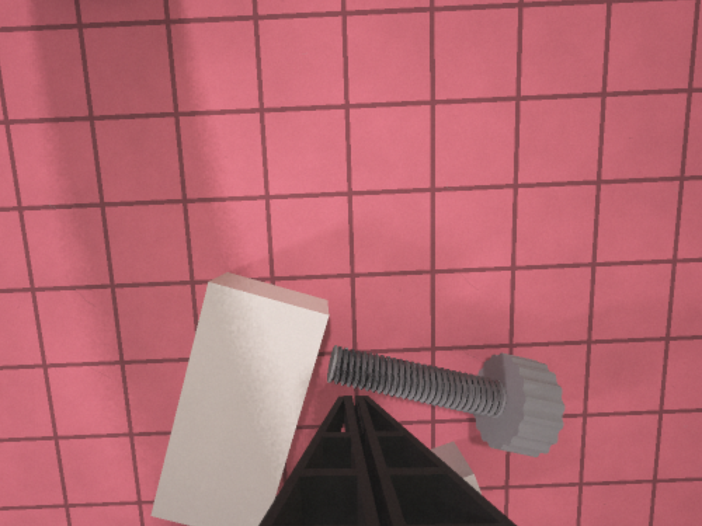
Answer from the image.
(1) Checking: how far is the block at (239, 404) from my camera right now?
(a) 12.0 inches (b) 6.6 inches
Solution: b
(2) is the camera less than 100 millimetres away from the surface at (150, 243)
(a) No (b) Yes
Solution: a
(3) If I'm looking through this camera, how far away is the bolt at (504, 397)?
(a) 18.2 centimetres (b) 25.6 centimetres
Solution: a
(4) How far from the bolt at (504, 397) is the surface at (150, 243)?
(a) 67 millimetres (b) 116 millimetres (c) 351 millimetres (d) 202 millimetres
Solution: d
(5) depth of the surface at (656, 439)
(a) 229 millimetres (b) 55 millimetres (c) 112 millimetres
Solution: a
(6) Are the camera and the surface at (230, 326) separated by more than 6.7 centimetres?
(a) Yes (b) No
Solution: a
